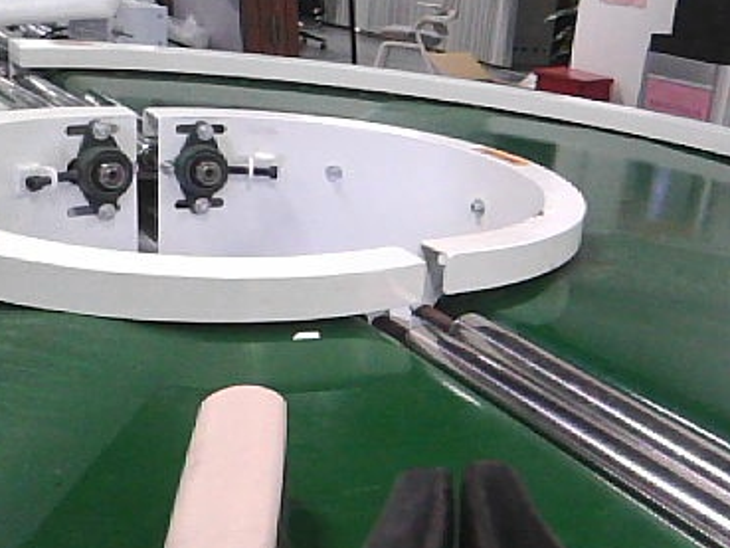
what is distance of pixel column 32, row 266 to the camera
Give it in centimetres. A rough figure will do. Roughly 64 cm from the viewpoint.
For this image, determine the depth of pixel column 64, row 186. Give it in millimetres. 1044 mm or so.
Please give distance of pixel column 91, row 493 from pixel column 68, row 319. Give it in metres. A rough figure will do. I get 0.20 m.
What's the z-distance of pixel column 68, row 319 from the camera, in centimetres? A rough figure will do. Depth: 64 cm.
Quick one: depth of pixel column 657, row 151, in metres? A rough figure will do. Roughly 1.41 m.
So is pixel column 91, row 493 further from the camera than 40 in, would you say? no
